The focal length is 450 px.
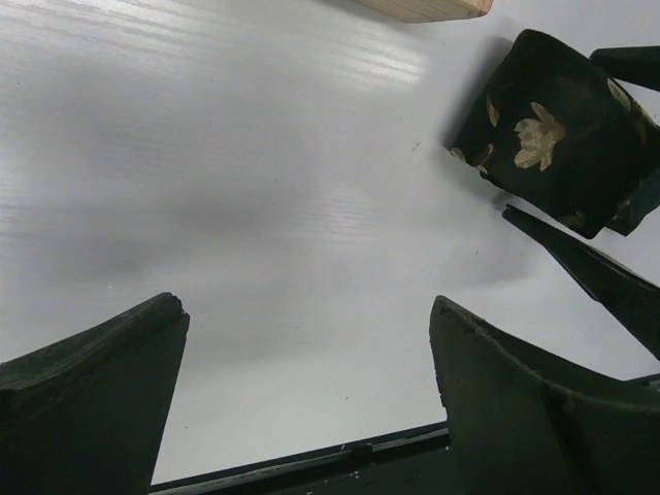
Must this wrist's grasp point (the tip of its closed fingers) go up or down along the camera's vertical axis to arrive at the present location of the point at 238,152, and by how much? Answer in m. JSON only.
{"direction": "up", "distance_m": 0.059}

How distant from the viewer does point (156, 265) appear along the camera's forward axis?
0.19 metres

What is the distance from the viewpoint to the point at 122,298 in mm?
189

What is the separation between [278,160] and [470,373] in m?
0.13

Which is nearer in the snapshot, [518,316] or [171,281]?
[171,281]

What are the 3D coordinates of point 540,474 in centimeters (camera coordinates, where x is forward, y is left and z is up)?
(7.2, -3.4, -3.7)

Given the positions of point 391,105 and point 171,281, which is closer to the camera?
point 171,281

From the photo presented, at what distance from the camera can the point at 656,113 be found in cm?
32.8

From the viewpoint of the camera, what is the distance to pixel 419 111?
0.751 ft

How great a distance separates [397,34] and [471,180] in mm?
96

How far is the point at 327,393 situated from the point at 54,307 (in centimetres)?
15.6

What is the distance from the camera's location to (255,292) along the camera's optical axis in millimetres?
219

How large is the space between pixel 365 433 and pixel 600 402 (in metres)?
0.26

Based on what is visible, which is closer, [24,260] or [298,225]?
[24,260]

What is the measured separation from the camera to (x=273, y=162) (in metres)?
0.20

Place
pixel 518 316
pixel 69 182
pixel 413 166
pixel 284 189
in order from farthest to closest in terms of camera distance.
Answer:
pixel 518 316 > pixel 413 166 > pixel 284 189 > pixel 69 182

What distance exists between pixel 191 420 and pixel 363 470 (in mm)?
145

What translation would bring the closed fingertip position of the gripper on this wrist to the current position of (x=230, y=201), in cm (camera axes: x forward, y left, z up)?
(4.8, 3.6, 3.9)

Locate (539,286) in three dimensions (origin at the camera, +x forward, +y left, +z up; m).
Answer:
(0.334, -0.156, -0.029)

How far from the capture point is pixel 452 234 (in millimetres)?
271

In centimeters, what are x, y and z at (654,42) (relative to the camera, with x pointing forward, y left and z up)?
(29.9, -21.4, 13.5)

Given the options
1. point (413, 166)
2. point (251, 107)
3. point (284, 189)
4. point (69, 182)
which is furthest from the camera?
point (413, 166)

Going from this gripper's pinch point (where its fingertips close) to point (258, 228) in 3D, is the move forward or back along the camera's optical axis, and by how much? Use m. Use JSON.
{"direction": "forward", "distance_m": 0.059}

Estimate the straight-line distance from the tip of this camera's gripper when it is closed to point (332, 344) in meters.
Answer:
0.11

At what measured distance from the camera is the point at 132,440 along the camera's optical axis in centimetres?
10.6

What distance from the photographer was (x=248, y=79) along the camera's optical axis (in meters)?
0.18

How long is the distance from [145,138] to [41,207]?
4.6 cm
